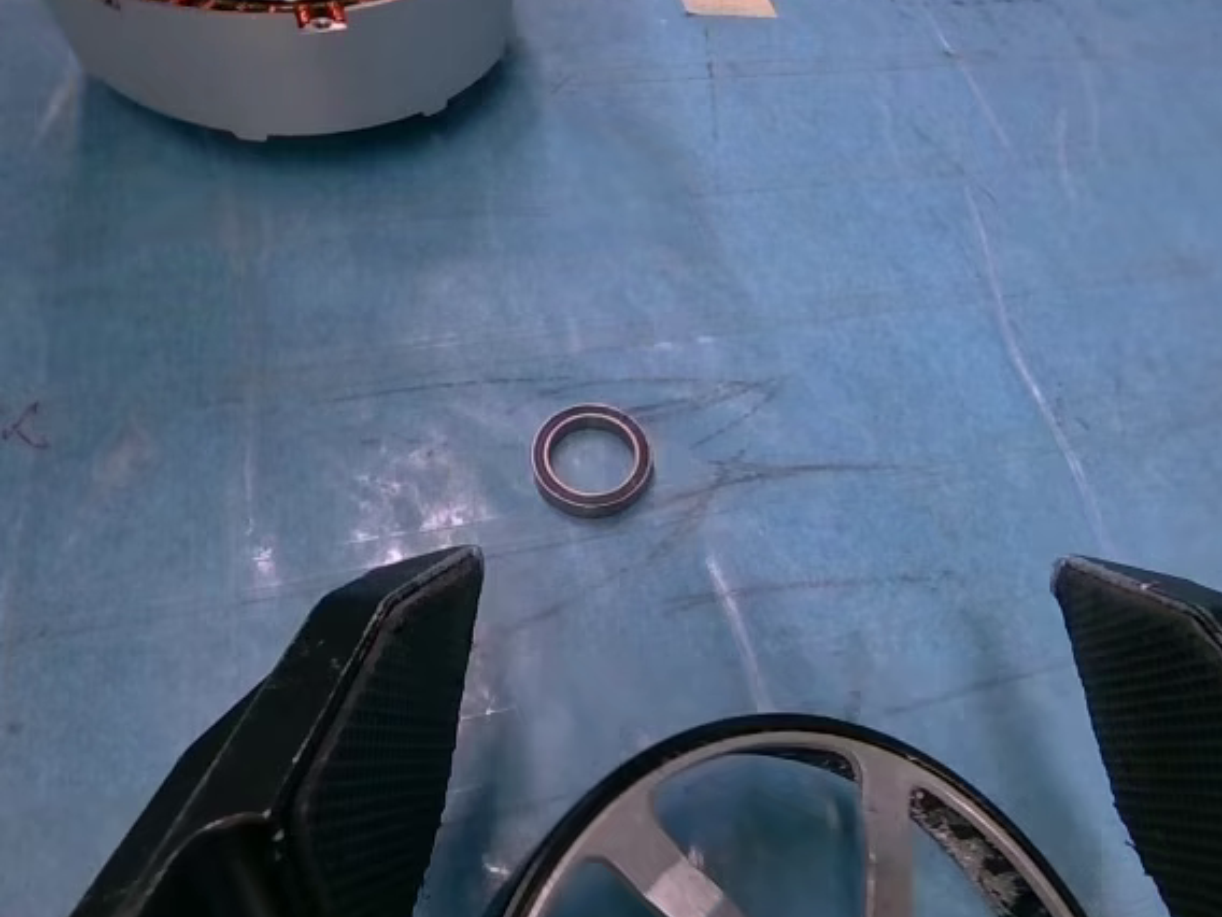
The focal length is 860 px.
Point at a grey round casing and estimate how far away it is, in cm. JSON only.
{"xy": [254, 76], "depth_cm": 15.4}
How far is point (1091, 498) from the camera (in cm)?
15.9
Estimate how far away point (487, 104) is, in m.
0.19
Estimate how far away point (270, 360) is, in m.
0.15
